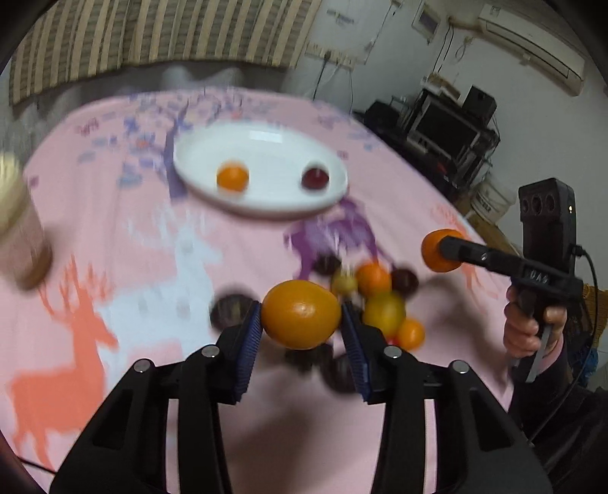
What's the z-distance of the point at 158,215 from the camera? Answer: 0.223 m
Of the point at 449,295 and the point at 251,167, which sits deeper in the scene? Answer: the point at 251,167
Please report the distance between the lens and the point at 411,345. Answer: 0.187 m
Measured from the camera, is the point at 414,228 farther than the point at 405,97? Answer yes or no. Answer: no
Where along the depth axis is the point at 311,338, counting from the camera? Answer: 0.102 m
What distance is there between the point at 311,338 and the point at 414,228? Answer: 0.328 m
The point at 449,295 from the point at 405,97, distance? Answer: 1.603 m
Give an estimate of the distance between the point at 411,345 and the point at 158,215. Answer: 0.292 m
